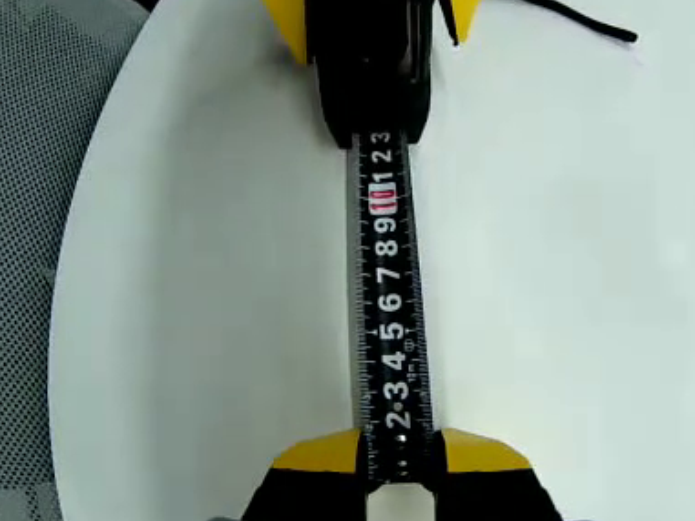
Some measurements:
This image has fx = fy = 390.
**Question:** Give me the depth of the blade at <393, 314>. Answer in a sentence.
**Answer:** From the lens, the blade at <393, 314> is about 128 mm away.

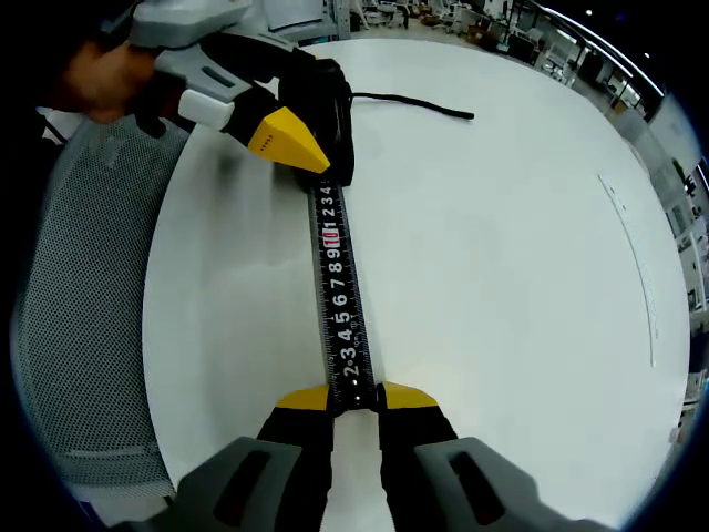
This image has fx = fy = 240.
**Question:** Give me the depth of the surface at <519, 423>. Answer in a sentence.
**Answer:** From the lens, the surface at <519, 423> is about 110 mm away.

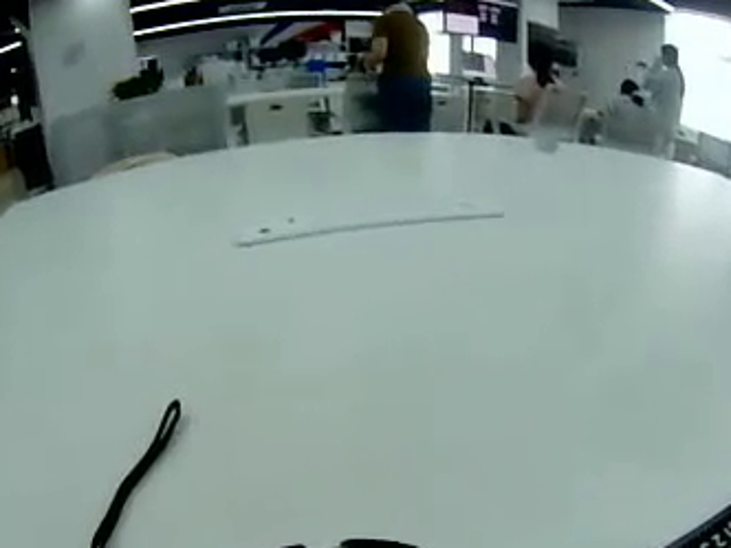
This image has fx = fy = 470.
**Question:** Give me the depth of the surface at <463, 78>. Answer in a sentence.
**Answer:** From the lens, the surface at <463, 78> is about 3611 mm away.

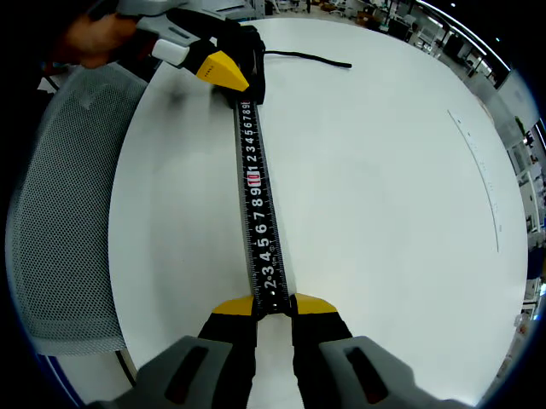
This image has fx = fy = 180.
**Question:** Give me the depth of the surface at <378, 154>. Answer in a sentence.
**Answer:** From the lens, the surface at <378, 154> is about 158 mm away.

